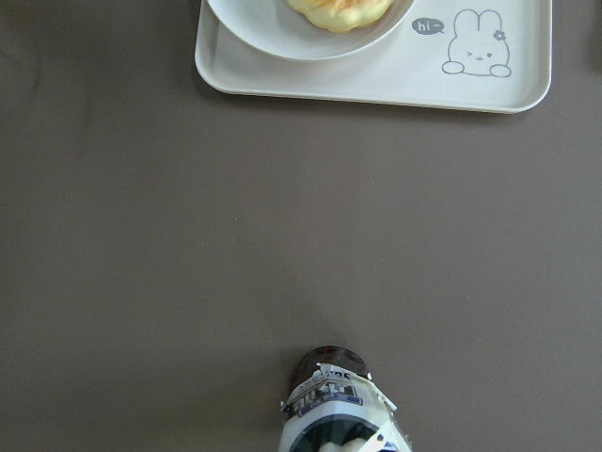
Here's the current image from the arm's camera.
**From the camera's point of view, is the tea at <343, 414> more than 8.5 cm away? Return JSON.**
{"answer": true}

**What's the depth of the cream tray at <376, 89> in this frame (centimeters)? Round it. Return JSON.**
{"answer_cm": 38}

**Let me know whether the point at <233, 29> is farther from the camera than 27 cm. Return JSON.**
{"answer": true}

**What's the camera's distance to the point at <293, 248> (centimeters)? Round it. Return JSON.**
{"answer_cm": 37}

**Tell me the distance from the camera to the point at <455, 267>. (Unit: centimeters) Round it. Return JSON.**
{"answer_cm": 36}

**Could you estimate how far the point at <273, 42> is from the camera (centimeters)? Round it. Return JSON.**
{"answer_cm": 38}

